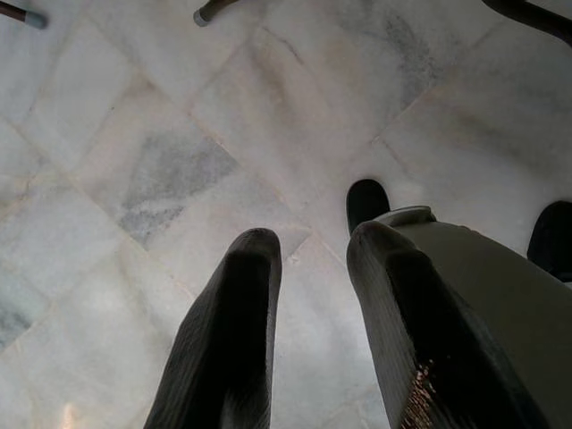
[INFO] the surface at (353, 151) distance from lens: 62 cm.
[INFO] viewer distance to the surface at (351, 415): 67 cm.
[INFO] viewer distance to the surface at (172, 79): 66 cm.
